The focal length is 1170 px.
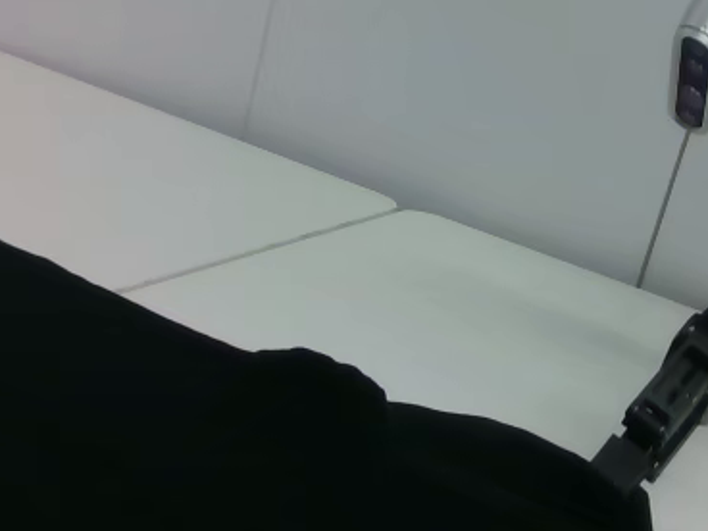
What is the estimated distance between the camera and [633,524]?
1.737 feet

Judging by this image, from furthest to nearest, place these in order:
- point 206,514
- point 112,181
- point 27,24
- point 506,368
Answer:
point 27,24 → point 112,181 → point 506,368 → point 206,514

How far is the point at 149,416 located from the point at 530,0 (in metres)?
0.556

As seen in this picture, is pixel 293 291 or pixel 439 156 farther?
pixel 439 156

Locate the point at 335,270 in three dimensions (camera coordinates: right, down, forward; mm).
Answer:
(-12, 3, 783)

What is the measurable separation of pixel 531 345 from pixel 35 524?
38.7 centimetres

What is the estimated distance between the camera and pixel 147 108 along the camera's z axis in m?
1.082

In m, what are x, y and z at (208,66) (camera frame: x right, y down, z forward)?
(-0.132, -0.182, 1.071)

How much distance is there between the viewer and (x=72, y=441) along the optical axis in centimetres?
48.5

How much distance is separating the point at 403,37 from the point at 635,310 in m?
0.309

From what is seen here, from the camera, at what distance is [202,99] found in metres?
1.079

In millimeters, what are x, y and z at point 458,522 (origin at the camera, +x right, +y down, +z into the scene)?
(44, 107, 491)

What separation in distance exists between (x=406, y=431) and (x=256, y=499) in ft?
0.349

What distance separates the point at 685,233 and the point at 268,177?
1.118 ft

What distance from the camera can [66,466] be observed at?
0.466 meters

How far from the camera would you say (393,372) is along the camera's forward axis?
2.106 feet

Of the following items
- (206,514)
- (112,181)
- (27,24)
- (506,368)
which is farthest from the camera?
(27,24)

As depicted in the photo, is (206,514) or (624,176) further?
(624,176)

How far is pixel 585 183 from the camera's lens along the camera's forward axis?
0.948 m

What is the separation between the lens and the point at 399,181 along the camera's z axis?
1016mm

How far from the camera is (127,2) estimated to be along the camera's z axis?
1.088 metres

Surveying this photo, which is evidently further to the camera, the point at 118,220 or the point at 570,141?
the point at 570,141

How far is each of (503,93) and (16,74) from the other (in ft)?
1.444
